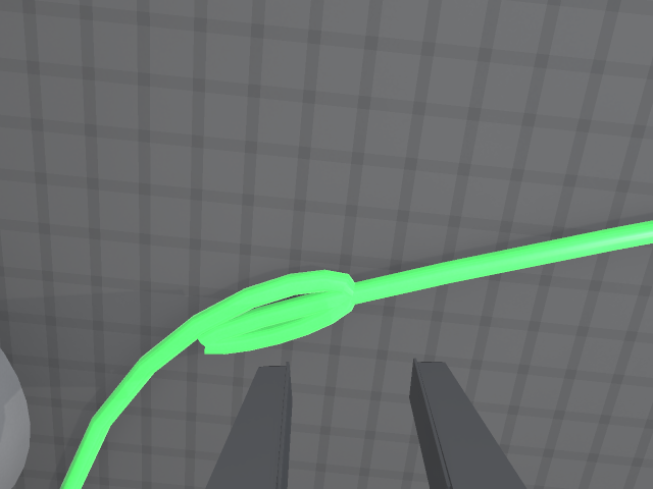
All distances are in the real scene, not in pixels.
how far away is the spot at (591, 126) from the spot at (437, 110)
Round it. 4 cm
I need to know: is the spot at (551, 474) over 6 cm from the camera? yes
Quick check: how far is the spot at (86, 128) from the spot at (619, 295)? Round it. 16 cm
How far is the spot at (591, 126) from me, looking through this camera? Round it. 12 cm
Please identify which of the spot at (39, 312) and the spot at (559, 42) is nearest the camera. the spot at (559, 42)
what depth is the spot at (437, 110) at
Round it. 12 cm
